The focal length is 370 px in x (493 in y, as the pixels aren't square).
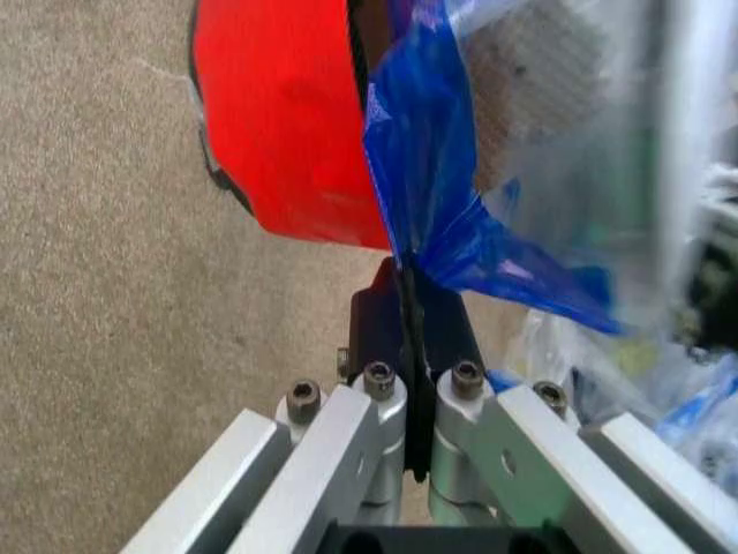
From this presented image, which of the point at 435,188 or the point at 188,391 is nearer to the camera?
the point at 435,188

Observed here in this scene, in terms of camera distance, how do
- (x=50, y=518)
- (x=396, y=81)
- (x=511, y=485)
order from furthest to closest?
1. (x=50, y=518)
2. (x=396, y=81)
3. (x=511, y=485)

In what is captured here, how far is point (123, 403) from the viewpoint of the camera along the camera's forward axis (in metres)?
0.347

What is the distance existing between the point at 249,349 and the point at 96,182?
198 millimetres

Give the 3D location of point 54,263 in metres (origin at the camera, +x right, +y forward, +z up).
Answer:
(-0.284, 0.336, 0.009)

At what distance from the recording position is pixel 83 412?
1.075 feet

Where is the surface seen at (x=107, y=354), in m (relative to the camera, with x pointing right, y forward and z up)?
(-0.244, 0.347, -0.054)

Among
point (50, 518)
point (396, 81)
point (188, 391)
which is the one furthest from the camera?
point (188, 391)

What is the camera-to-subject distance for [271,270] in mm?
466

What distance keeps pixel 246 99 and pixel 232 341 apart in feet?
0.809

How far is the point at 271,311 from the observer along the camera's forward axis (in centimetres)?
45.6

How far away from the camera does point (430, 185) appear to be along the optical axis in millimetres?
119

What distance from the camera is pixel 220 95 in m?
0.245

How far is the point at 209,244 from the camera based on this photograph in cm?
42.4

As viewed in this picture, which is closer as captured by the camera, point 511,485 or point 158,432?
point 511,485

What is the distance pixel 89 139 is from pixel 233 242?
0.157m

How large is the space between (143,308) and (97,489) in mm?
126

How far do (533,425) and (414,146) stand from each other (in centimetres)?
6.9

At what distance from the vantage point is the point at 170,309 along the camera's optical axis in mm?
387

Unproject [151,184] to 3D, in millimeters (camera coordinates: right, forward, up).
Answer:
(-233, 399, 75)

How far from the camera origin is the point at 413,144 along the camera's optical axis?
0.114 metres

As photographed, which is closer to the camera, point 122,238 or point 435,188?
point 435,188

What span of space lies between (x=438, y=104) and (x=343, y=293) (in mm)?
423
